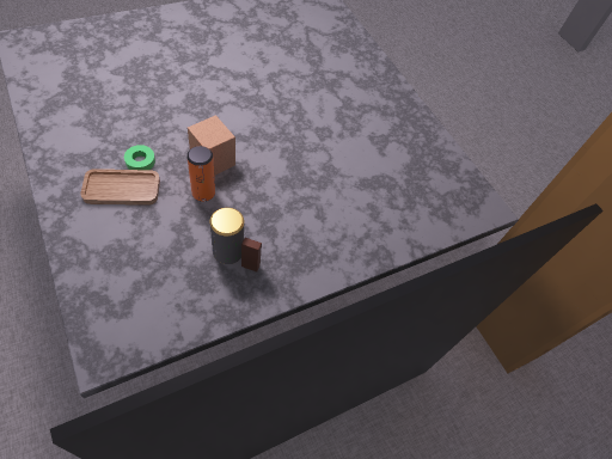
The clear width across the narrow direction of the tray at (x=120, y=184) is 69 mm.
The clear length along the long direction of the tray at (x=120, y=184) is 144 mm.
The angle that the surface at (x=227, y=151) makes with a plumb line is 0 degrees.
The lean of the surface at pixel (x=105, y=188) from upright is 90 degrees.
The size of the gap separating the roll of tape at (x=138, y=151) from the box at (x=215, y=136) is 82 mm.
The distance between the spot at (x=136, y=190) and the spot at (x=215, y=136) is 214 mm.
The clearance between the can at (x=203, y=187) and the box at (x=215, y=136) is 17 mm.
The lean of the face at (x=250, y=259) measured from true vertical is 0 degrees.
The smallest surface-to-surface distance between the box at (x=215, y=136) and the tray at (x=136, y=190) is 93 mm.
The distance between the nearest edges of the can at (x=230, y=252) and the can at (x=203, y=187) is 106 mm.
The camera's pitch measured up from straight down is 33 degrees.
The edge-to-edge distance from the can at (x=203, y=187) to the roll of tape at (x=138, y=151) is 114 mm.
